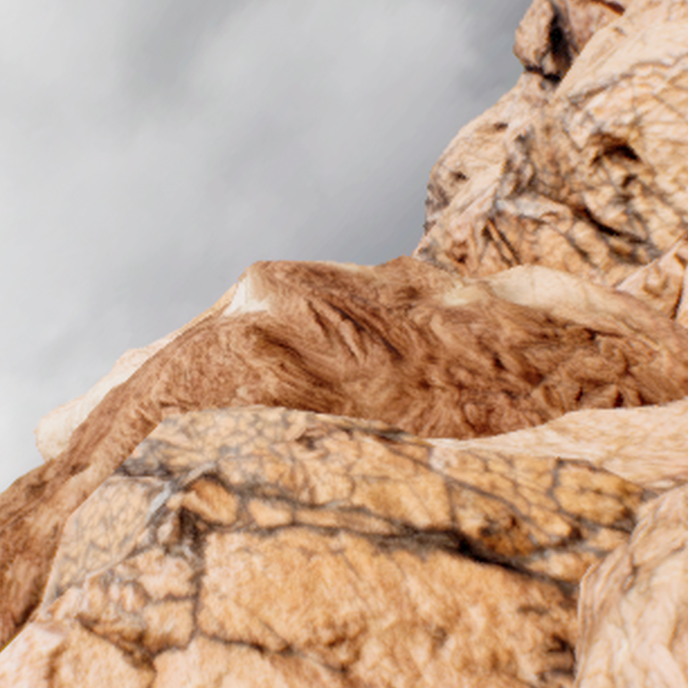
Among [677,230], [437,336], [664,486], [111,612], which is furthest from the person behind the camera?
[677,230]

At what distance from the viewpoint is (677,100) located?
124ft

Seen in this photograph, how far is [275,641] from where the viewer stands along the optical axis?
7.81m

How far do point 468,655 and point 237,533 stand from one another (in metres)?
3.04

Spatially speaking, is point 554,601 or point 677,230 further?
point 677,230

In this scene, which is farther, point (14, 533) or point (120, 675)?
point (14, 533)

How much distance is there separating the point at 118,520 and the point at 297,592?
3.17 meters

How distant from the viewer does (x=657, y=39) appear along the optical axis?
132 ft

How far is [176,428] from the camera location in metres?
12.4

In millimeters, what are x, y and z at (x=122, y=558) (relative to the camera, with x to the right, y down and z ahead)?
(-2981, 2857, 9325)

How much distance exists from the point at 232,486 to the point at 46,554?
22.1 ft

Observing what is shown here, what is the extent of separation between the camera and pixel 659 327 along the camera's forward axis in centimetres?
2299

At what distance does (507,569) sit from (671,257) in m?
22.2

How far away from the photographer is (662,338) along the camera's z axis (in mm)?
22292

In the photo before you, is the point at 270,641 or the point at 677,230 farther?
the point at 677,230

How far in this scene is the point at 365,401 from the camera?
1597 centimetres

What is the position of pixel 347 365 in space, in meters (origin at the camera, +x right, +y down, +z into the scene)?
(-0.02, 0.47, 16.34)

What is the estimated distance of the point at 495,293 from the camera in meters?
22.8

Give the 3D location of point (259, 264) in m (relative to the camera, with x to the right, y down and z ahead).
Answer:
(-2.31, -2.11, 18.76)

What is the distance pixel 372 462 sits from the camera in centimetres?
1081

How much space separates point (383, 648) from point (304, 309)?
386 inches

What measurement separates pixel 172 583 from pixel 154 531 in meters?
1.08

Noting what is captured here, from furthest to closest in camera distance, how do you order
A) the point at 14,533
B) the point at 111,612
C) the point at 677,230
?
the point at 677,230
the point at 14,533
the point at 111,612
